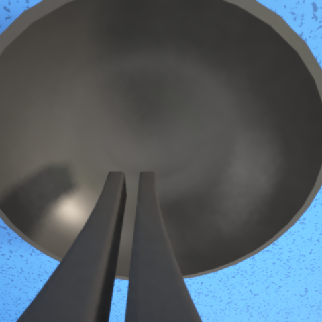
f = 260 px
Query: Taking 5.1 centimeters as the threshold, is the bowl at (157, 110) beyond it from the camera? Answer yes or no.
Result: Yes
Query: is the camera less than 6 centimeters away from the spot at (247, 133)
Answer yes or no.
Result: No
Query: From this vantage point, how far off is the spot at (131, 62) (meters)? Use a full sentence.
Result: The spot at (131, 62) lies at roughly 0.11 meters from the camera.
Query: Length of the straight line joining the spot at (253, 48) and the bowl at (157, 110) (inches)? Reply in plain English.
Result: Straight-line distance, the spot at (253, 48) to the bowl at (157, 110): 2 inches.
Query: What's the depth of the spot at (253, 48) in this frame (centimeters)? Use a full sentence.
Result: The estimated depth of the spot at (253, 48) from the camera is 9 centimeters.
